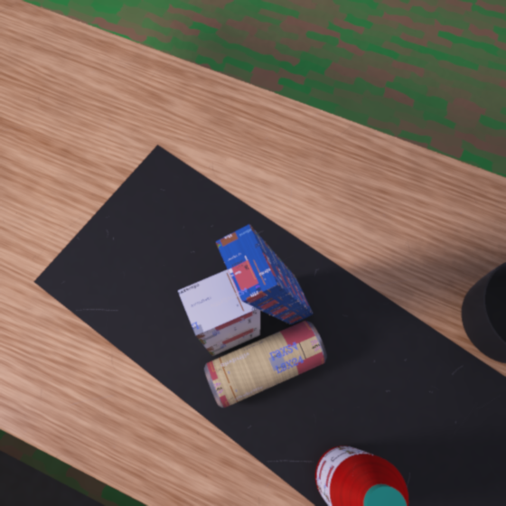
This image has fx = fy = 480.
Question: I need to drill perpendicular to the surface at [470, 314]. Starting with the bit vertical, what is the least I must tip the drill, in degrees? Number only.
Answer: 87

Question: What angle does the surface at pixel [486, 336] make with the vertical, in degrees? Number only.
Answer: 1

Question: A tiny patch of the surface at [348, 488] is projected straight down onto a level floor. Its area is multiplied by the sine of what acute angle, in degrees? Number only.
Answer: 28

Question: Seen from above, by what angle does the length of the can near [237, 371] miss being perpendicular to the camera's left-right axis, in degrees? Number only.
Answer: 69

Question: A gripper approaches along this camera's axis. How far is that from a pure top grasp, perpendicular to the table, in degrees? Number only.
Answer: 19

